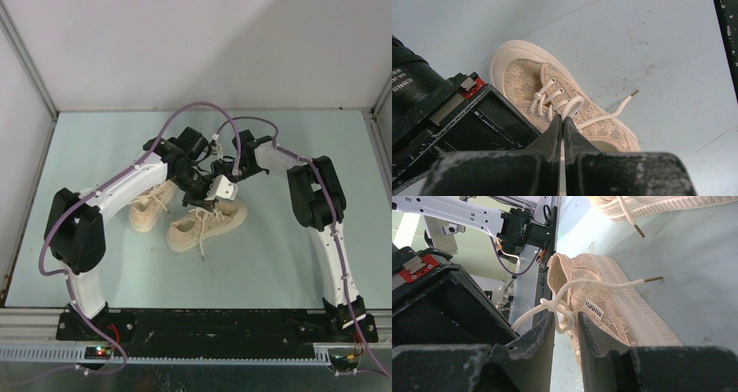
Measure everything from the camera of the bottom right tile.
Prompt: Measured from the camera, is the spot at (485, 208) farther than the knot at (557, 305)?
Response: Yes.

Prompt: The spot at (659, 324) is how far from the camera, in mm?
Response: The spot at (659, 324) sits about 158mm away.

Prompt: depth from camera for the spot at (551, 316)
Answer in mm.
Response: It's about 129mm away.

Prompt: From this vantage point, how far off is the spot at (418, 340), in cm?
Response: Depth: 11.9cm.

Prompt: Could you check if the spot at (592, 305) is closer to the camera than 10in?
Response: Yes.

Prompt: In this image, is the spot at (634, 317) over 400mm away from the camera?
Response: No.

